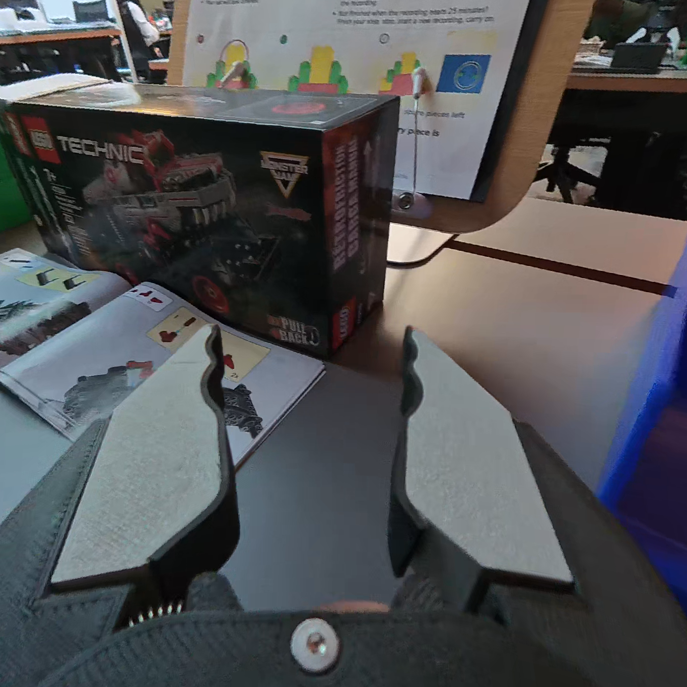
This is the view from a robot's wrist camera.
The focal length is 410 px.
Along the viewing direction, how far away is the wooden board at pixel [558, 55]?
(1) 55 cm (2) 28 cm
Answer: 2
Camera-to-open instruction booklet at pixel [50, 338] range?
(1) 48 cm (2) 28 cm
Answer: 2
Check whether the distance from the camera to the upright set box at pixel [196, 202] exceeds 51 cm.
(1) No (2) Yes
Answer: 1
Along the viewing direction, how far away is the surface at [265, 345]?
(1) 29 cm (2) 7 cm (3) 61 cm (4) 14 cm
Answer: 1
